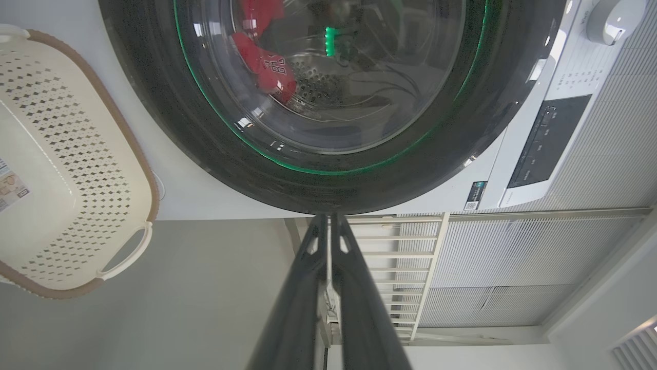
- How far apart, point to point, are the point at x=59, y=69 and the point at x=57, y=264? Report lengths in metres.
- 0.262 m
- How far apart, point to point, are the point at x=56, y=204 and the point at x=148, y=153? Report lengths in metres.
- 0.174 m
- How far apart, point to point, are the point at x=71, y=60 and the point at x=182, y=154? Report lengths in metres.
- 0.181 m
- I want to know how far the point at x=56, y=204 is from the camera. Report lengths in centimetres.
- 39.0 cm
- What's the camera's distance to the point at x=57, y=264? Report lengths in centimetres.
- 32.0 cm
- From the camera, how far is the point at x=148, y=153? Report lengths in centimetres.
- 40.4 cm
